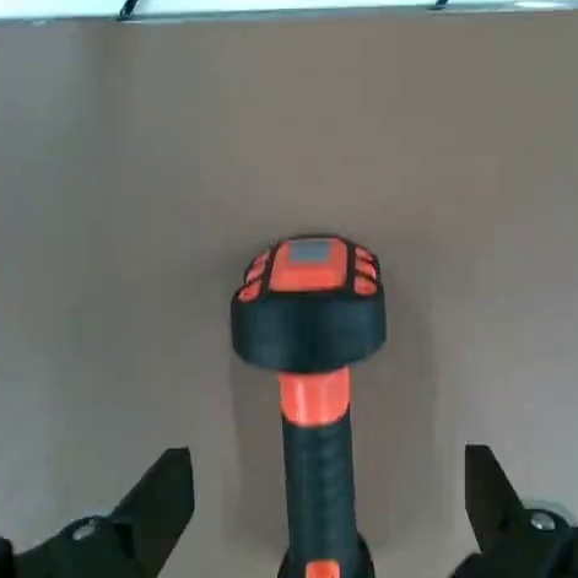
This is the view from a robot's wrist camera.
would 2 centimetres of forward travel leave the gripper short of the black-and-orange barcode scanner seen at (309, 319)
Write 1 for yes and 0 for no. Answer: 1
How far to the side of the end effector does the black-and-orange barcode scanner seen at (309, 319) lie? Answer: Estimate: 1.1 centimetres to the left.
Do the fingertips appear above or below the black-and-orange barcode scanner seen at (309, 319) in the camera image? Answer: In the camera image, the fingertips are below the black-and-orange barcode scanner seen at (309, 319).
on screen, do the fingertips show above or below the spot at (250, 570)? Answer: The fingertips appear above the spot at (250, 570) in the shot.
